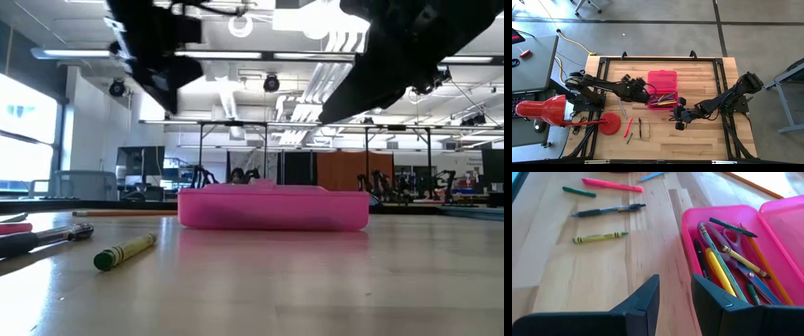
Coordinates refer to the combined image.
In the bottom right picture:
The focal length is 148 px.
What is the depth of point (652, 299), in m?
0.07
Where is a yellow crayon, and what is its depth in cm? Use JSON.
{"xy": [599, 237], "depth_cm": 24.8}
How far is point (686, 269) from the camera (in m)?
0.23
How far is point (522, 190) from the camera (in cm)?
30.5
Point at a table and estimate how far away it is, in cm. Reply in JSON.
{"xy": [675, 283], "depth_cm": 22.0}
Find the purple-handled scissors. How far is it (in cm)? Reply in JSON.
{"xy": [732, 240], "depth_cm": 26.2}
